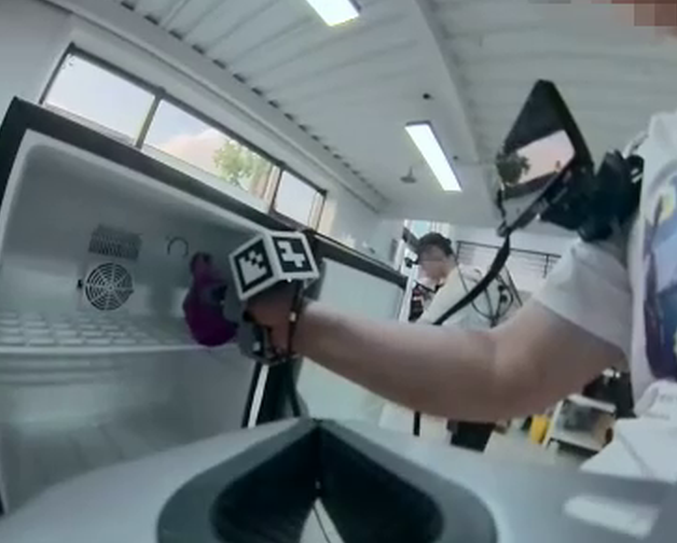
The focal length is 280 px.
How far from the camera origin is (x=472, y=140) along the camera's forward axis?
7.105 feet

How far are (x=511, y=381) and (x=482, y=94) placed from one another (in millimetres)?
2301

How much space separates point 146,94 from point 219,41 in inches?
32.23

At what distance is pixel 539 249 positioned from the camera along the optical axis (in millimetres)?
3515

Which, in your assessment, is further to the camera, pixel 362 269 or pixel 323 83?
pixel 323 83

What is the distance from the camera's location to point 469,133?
6.770ft

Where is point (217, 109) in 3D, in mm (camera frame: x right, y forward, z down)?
(-1113, 2323, -1555)

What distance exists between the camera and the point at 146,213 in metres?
0.393

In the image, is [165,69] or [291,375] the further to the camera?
[165,69]

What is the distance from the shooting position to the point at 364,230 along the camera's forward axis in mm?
4360

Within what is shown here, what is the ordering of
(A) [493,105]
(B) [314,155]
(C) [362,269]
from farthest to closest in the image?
(B) [314,155] > (A) [493,105] > (C) [362,269]

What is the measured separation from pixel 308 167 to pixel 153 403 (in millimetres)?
3401

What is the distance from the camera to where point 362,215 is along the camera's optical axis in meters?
4.291

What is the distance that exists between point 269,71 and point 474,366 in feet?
8.786

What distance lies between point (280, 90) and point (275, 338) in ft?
8.972

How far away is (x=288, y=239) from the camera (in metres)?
0.340

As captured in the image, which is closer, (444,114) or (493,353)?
(493,353)

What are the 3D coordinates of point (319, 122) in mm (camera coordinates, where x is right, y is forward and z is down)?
(-177, 2796, -1582)

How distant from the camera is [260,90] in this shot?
94.05 inches

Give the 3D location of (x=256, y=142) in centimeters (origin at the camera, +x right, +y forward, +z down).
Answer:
(-90.2, 295.0, -146.6)

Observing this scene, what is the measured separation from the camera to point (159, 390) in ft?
1.521

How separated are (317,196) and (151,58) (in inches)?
104.96

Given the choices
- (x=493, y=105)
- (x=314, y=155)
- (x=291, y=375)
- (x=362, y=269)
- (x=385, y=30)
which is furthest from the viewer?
(x=314, y=155)
